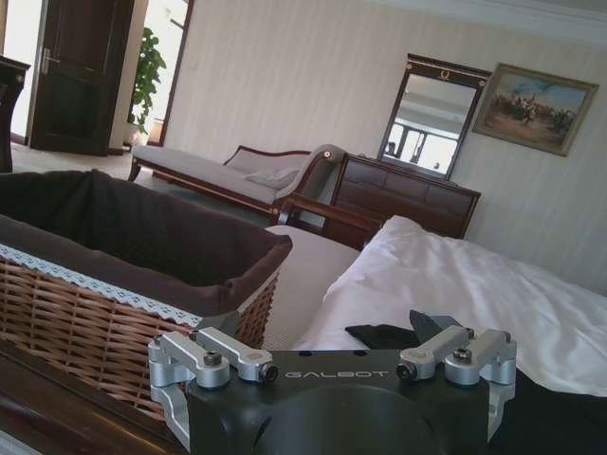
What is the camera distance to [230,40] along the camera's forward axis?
12.371 feet

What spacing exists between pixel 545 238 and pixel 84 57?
4745 mm

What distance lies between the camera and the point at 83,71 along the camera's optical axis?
3.790 metres

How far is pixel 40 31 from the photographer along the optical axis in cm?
329.4

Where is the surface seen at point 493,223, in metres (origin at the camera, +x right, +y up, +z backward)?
(1.711, 0.084, -3.380)

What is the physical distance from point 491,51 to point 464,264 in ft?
9.499

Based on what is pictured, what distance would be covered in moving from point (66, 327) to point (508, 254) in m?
3.636

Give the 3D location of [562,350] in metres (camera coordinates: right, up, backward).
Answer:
(0.446, -0.204, -0.642)

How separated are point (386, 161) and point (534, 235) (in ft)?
4.812

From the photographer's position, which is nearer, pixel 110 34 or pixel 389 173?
pixel 389 173

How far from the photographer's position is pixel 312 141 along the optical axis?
12.181 feet

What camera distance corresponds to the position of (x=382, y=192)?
122.97 inches

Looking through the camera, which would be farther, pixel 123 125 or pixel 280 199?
pixel 123 125

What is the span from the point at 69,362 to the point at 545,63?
3859 mm

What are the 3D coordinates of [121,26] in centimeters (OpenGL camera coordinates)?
(-196.6, 221.8, -397.5)

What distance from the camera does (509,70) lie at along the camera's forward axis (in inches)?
124.99

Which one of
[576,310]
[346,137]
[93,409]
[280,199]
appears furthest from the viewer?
[346,137]

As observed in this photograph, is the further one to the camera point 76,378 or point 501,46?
point 501,46

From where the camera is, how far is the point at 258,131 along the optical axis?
383.6cm

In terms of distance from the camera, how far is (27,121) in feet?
11.485

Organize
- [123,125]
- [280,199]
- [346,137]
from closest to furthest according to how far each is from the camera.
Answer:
[280,199], [346,137], [123,125]

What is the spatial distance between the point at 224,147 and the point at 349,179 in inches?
59.69

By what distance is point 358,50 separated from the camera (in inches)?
137.04
